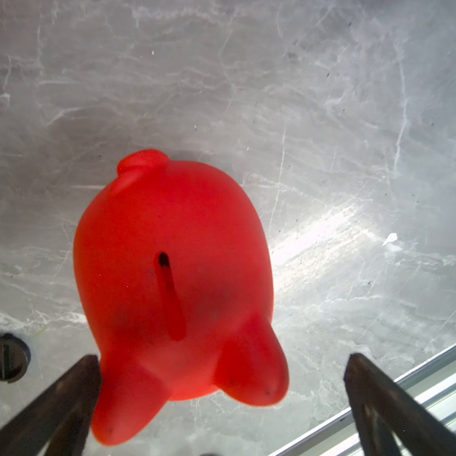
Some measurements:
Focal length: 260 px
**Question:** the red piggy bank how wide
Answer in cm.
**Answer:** 8.5

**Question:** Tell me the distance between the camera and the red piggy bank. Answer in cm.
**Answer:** 10.2

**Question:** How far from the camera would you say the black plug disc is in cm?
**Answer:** 19.3

